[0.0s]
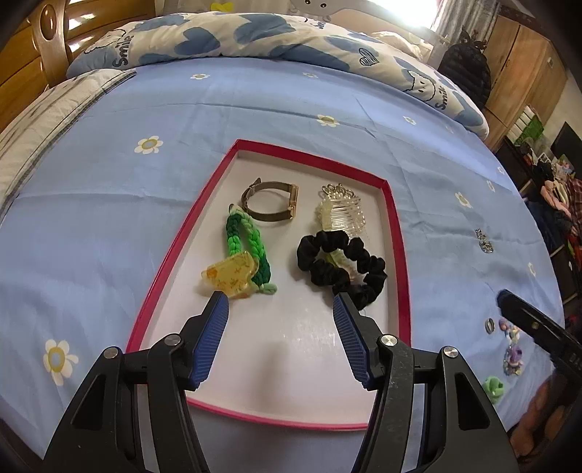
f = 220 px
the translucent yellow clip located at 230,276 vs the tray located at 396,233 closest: The translucent yellow clip.
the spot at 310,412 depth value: 13.7 cm.
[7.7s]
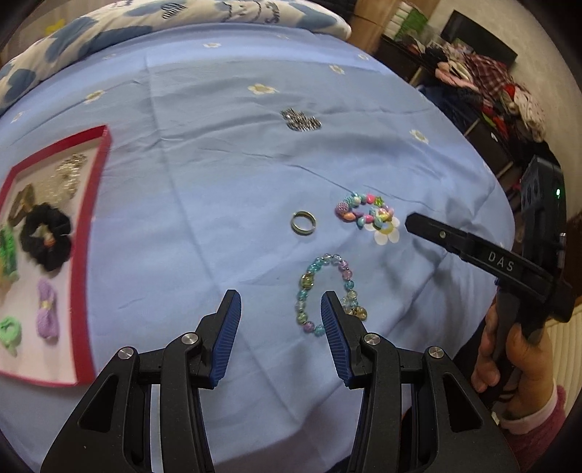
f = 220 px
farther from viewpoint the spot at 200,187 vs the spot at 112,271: The spot at 200,187.
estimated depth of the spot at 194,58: 35.1 cm.
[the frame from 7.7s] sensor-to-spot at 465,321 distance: 19.4 cm.
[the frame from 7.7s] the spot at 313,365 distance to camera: 14.4 cm.
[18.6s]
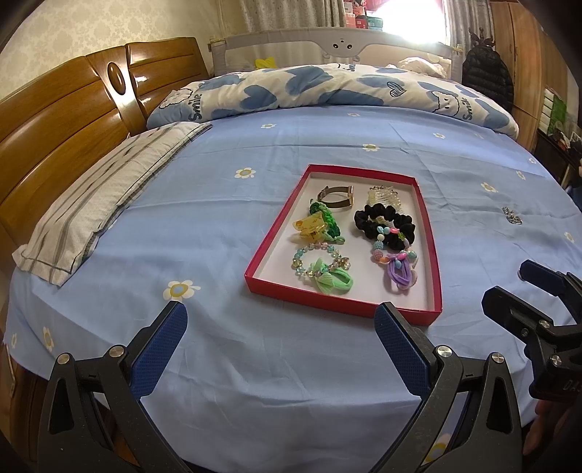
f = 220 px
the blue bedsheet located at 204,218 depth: 36.7 cm.
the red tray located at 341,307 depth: 21.1 cm.
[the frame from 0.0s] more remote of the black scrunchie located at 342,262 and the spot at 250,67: The spot at 250,67.
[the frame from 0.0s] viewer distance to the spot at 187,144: 28.3 cm.
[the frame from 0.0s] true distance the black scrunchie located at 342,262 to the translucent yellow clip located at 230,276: 10.1 cm.
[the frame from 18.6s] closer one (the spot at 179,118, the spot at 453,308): The spot at 453,308.
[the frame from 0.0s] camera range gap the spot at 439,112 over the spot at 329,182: 35.8 cm.
